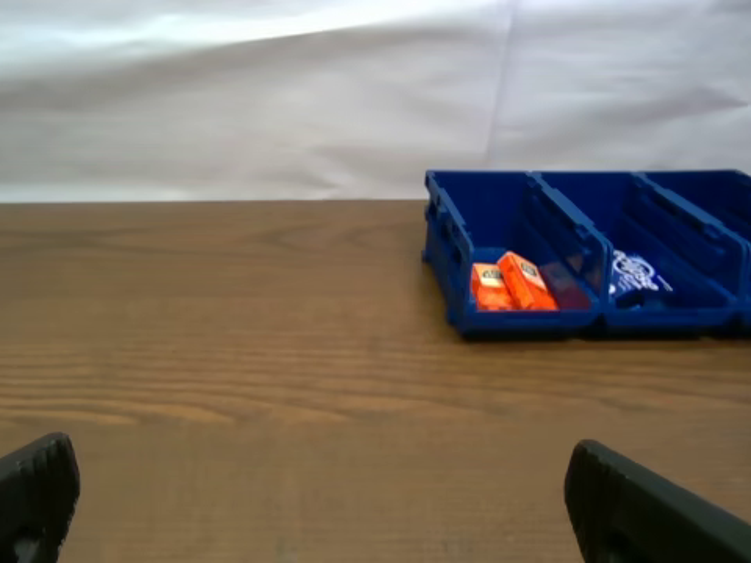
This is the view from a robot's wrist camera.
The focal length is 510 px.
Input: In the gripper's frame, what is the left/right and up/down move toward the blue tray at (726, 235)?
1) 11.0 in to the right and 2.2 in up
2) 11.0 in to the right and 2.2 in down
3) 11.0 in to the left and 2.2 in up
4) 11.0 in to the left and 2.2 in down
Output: 2
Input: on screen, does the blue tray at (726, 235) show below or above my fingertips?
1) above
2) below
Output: 1
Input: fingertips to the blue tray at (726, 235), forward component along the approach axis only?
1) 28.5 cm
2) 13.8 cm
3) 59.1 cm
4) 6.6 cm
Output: 1
